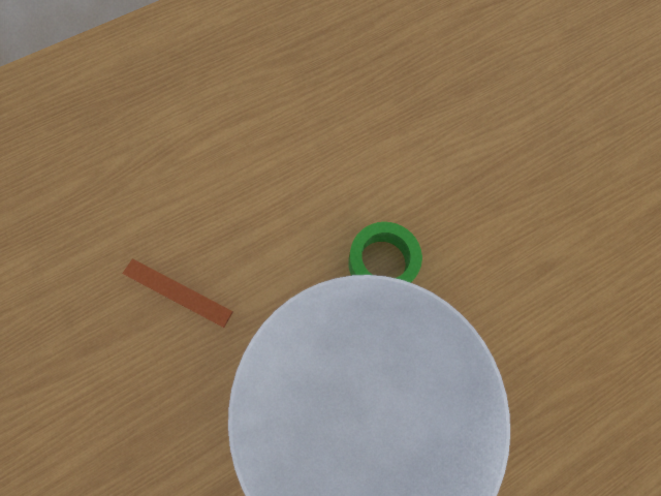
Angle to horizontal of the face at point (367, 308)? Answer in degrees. 55
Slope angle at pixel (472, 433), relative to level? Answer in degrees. 62
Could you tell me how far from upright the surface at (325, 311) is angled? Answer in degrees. 33
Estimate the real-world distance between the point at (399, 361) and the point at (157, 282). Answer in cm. 17
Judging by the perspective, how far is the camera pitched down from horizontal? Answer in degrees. 72
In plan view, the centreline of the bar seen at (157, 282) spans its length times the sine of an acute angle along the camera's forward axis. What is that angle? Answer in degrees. 27
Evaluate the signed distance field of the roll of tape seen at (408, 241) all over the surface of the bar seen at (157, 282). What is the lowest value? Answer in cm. 8
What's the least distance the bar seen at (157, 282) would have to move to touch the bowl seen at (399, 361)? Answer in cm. 4
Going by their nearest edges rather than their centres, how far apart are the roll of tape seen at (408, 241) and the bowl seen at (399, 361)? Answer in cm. 1
